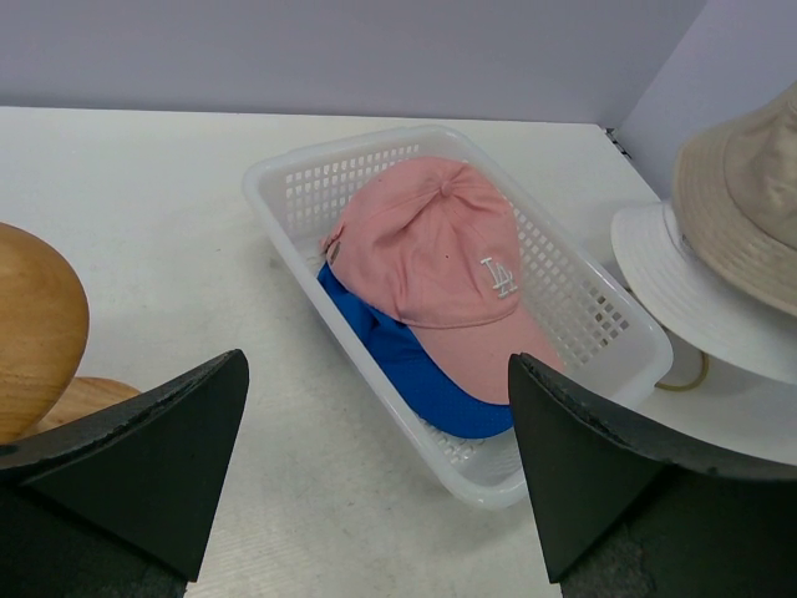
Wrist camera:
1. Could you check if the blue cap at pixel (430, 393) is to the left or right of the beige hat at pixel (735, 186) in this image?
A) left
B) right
A
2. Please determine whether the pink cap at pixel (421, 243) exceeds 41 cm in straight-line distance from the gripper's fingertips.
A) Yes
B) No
B
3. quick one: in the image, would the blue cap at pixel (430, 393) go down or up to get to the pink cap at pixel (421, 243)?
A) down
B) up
B
